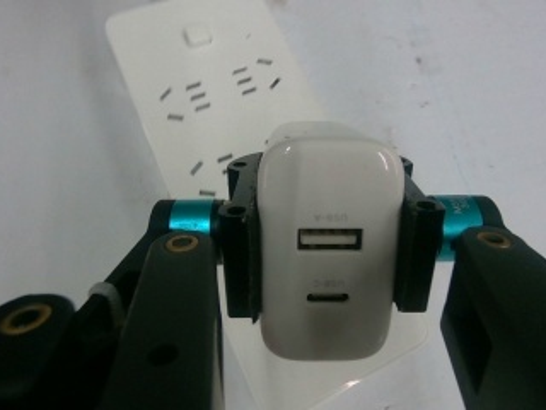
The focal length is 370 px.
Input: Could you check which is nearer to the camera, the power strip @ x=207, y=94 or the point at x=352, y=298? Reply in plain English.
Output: Going with the point at x=352, y=298.
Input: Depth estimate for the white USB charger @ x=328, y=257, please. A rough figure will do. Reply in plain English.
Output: Somewhere near 86 mm.
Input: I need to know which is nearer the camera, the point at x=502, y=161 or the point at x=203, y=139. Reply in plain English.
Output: The point at x=203, y=139 is in front.
